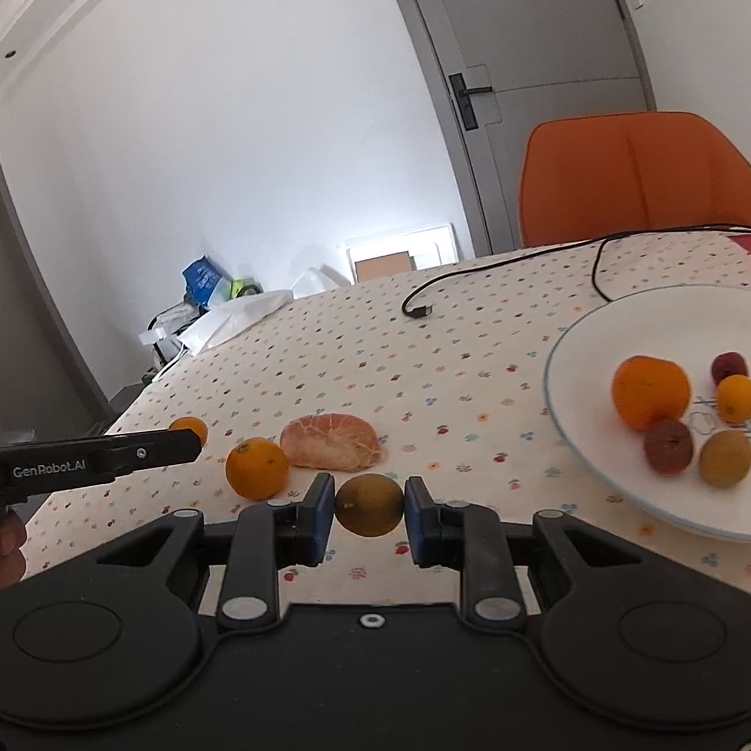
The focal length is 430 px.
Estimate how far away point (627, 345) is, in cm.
23.3
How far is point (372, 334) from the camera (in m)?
0.42
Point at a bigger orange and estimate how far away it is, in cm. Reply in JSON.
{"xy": [257, 467], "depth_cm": 24.3}
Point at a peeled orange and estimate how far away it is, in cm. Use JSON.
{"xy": [332, 441], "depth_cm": 26.2}
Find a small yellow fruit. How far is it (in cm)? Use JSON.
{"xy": [736, 397], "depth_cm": 16.0}
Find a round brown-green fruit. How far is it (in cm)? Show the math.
Pixel: (370, 504)
Edge pixels: (369, 473), (369, 537)
Apparent size = 537 − 473 = 64 px
Real size ≈ 2.0 cm
Distance from the camera = focal length × real size / apparent size = 430 × 2.0 / 64 = 13.4 cm
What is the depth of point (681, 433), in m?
0.16
